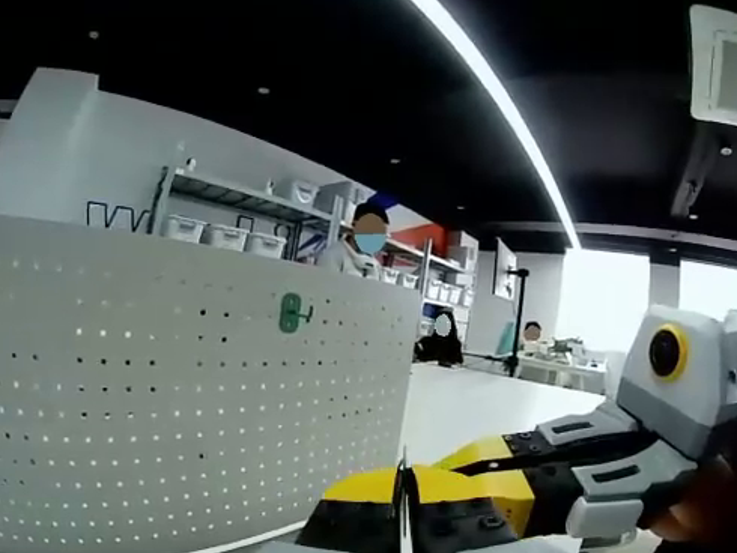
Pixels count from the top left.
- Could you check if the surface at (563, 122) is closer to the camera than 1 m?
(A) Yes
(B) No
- (B)
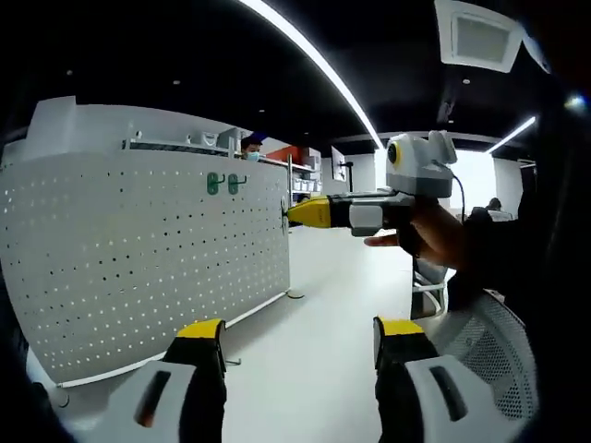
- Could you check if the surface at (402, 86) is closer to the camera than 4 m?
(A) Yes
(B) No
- (A)
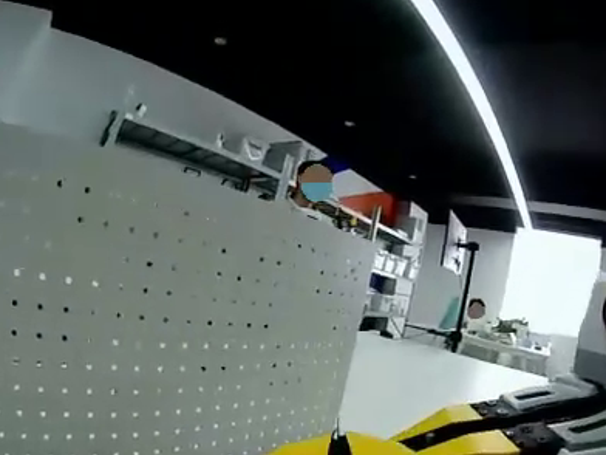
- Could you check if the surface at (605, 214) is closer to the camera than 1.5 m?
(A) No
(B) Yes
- (A)
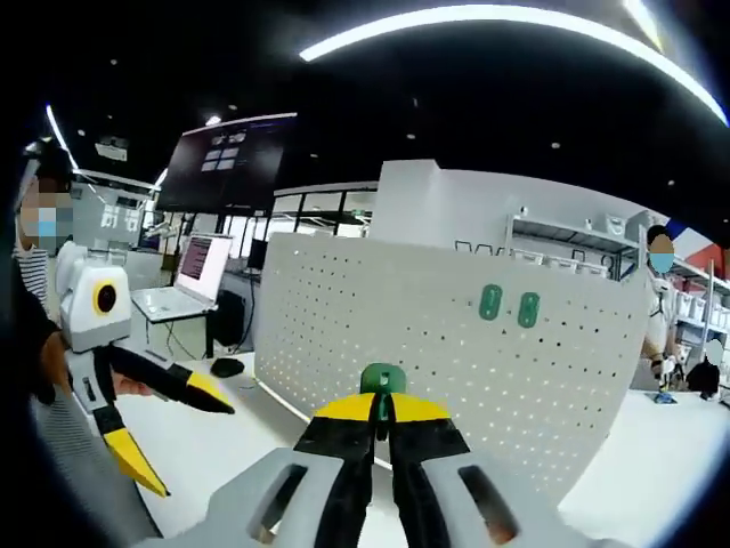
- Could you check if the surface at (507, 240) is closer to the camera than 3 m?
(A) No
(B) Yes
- (B)
